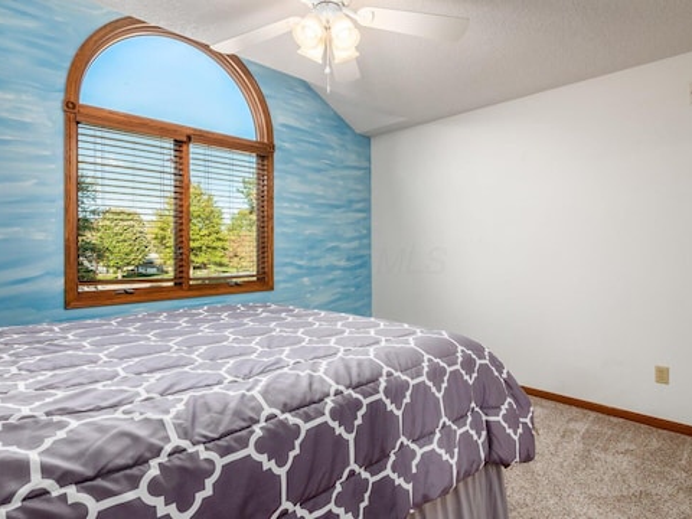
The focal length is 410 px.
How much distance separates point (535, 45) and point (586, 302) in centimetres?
170

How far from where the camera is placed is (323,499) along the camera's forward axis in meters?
1.03

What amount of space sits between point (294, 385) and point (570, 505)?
1449 millimetres

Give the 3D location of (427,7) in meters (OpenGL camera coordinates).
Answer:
(0.44, 1.36, -2.22)

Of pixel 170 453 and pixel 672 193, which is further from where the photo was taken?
pixel 672 193

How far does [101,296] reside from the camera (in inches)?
102

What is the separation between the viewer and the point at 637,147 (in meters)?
2.58

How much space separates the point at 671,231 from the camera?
96.8 inches

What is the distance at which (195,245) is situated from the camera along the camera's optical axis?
3.10 metres

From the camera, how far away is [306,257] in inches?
145

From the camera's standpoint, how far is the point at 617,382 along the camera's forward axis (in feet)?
8.77

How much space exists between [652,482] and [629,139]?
1.99 metres

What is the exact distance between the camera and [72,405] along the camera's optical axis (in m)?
0.94

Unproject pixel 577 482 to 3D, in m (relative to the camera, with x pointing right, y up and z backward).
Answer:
(1.08, -1.04, -1.91)

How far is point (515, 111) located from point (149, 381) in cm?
311

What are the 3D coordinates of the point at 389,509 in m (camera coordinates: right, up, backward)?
(0.12, -0.70, -1.15)

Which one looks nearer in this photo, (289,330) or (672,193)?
(289,330)

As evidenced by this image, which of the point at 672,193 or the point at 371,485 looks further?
the point at 672,193

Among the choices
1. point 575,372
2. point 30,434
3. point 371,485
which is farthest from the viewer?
point 575,372

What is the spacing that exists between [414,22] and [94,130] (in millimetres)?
2039

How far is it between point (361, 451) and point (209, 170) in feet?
8.59

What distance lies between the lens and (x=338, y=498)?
3.48 ft

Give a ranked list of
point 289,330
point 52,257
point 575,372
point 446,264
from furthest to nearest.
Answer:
point 446,264 > point 575,372 > point 52,257 > point 289,330
